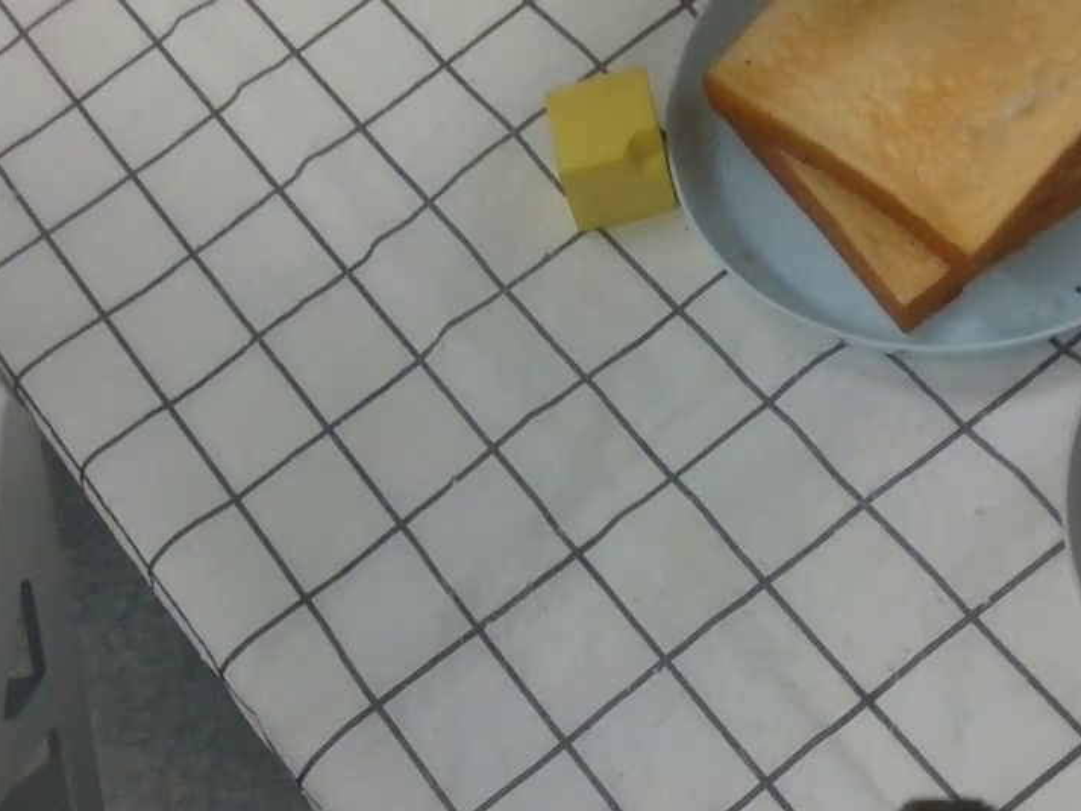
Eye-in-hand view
1. Set the gripper width for the yellow cube: how wide is it in cm? Just the number.
3.6
